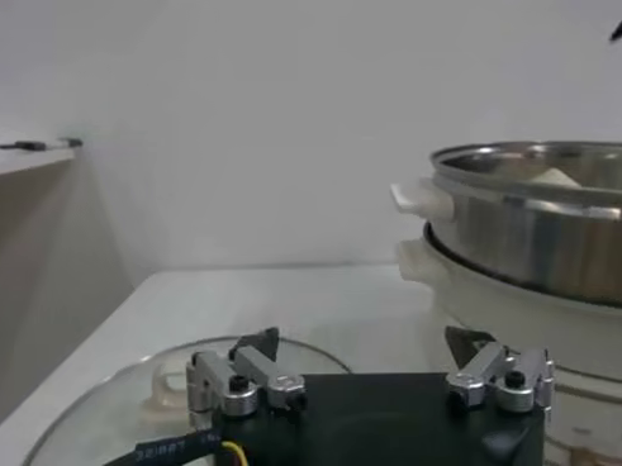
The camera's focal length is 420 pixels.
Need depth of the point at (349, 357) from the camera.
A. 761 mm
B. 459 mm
B
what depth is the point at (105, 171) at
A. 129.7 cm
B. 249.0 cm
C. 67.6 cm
C
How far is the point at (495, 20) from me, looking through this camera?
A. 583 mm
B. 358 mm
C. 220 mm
A
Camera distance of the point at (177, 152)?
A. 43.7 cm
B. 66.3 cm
B
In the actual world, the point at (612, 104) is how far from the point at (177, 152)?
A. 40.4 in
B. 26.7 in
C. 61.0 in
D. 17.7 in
B
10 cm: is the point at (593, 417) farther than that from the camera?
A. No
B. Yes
B
